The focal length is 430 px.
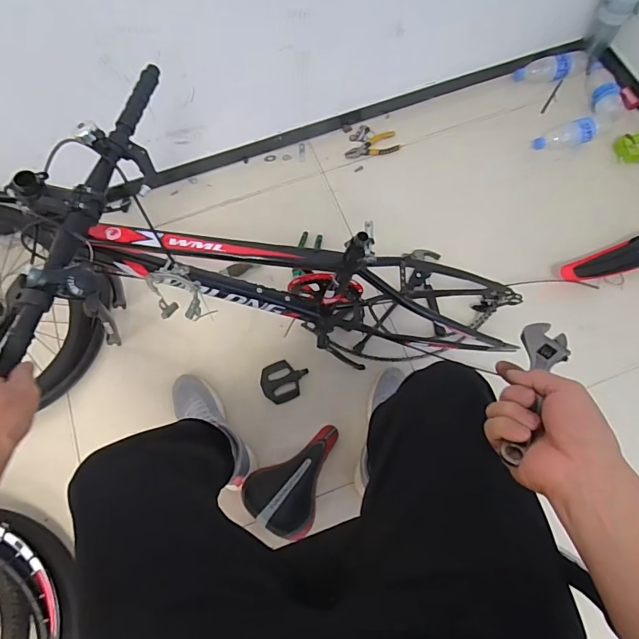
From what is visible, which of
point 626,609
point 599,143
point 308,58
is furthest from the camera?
point 599,143

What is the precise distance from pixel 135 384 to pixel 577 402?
1.013 meters

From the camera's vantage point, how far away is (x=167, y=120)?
1.027m

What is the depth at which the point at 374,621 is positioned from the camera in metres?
0.432

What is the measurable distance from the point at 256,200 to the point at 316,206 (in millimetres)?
153

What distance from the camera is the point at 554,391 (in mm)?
371

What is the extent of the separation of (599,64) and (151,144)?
1256 mm

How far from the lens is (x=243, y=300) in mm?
831

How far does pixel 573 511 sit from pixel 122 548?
424 mm

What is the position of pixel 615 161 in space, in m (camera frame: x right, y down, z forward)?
(0.790, -0.423, 1.148)

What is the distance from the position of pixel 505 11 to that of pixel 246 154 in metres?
0.785

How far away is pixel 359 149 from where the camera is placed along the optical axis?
3.958 ft

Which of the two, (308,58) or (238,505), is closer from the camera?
(238,505)

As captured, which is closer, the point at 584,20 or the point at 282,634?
the point at 282,634

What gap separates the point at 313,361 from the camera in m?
1.026

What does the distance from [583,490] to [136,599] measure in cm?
42.6

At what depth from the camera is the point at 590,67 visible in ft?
4.052

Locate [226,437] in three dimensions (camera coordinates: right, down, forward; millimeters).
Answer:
(-183, 233, 848)

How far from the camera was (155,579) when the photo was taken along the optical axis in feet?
1.462

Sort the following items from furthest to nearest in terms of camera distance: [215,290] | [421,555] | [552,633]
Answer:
[215,290] → [421,555] → [552,633]

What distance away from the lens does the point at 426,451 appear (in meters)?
0.464

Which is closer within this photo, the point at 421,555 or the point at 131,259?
the point at 421,555

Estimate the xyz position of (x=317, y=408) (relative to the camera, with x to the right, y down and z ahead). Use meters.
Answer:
(-0.004, 0.207, 0.997)
